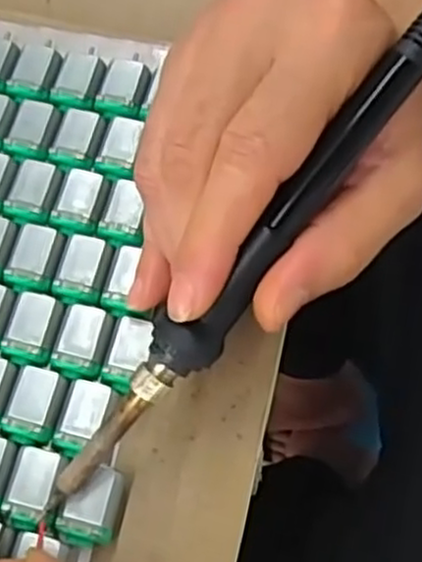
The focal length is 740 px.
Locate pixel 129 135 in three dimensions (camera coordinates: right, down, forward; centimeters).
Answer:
(-3.3, -5.7, 29.3)

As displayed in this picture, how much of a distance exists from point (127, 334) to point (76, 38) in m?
0.15

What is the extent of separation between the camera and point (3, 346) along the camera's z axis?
0.853ft

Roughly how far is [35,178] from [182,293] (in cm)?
10.2

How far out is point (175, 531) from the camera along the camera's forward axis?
25.2cm

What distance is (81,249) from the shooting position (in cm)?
27.6

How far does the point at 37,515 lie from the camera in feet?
0.78

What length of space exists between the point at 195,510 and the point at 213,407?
0.04 meters

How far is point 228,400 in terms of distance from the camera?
0.27 meters

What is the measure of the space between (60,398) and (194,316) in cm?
7.0

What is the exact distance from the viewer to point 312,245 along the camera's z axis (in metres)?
0.22

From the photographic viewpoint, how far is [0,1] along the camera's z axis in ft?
1.11

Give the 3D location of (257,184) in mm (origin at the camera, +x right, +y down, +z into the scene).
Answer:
(12, -27, 211)

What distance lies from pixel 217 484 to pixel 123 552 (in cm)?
4.0

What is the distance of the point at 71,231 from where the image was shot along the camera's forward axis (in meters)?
0.28

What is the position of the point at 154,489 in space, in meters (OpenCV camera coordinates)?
(-0.020, 0.074, 0.257)

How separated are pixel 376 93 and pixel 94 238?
0.372ft

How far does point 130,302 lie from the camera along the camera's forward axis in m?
0.26
